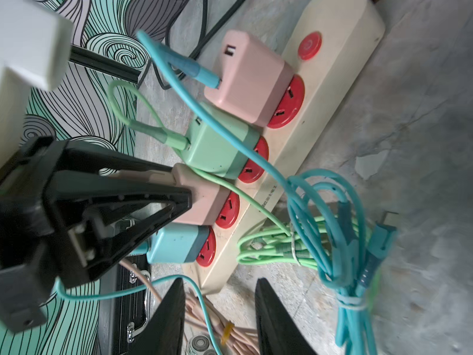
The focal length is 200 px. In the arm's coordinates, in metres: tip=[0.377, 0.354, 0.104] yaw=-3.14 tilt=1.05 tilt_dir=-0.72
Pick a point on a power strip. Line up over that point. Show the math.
Power strip: at (327, 70)
Where the gripper would land: (307, 262)
Error right in the picture: about 0.032 m
Error up in the picture: about 0.113 m
Picture right, in the arm's axes = (cos(yaw), sin(yaw)) = (cos(-3.14), sin(-3.14)) = (-1.000, -0.002)
Picture up, in the arm's axes = (-sin(yaw), cos(yaw)) = (0.002, -1.000)
Move = error right * picture right + error up * picture up = 0.032 * (-1.000, -0.002) + 0.113 * (0.002, -1.000) = (-0.032, -0.113) m
New position = tip + move = (0.377, 0.354) + (-0.032, -0.113) = (0.345, 0.241) m
Distance to move = sqrt((-0.032)^2 + (-0.113)^2) = 0.117 m
Lined up already (within 0.02 m)? 0.117 >= 0.02, so no
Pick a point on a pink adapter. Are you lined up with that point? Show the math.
Pink adapter: at (204, 199)
Where the gripper would land: (307, 262)
Error right in the picture: about -0.059 m
Error up in the picture: about 0.041 m
Picture right, in the arm's axes = (cos(yaw), sin(yaw)) = (cos(-3.14), sin(-3.14)) = (-1.000, -0.002)
Picture up, in the arm's axes = (-sin(yaw), cos(yaw)) = (0.002, -1.000)
Move = error right * picture right + error up * picture up = -0.059 * (-1.000, -0.002) + 0.041 * (0.002, -1.000) = (0.059, -0.041) m
New position = tip + move = (0.377, 0.354) + (0.059, -0.041) = (0.436, 0.313) m
Distance to move = sqrt(0.059^2 + (-0.041)^2) = 0.072 m
Lined up (within 0.02 m)? 0.072 >= 0.02, so no
